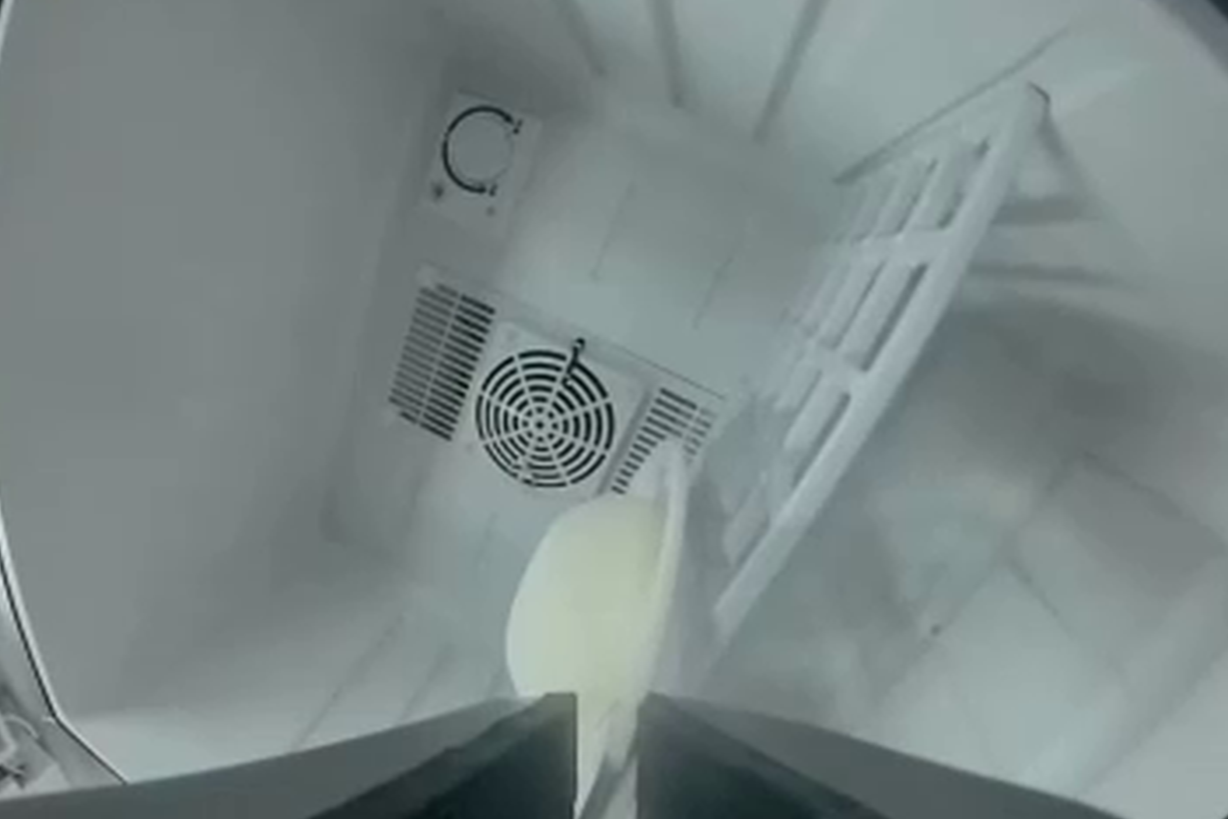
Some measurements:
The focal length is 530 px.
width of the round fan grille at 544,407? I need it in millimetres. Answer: 79 millimetres
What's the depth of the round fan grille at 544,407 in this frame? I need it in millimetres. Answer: 286 millimetres
